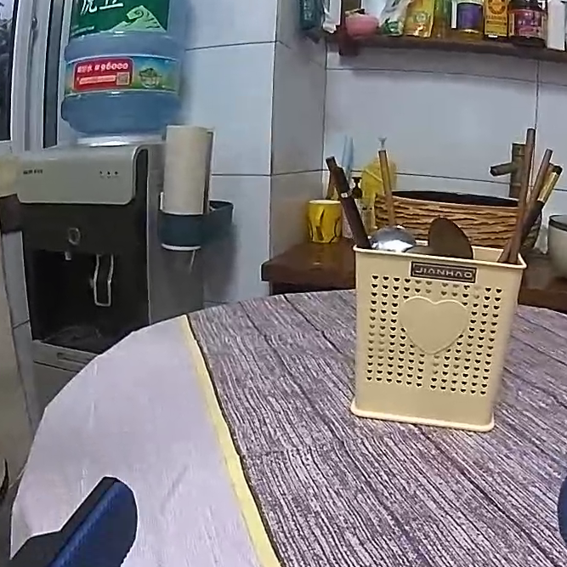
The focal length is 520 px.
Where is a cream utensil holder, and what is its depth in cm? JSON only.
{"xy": [436, 318], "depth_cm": 42.8}
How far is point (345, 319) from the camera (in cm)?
72.3
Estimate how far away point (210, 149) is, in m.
0.892
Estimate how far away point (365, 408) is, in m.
0.472
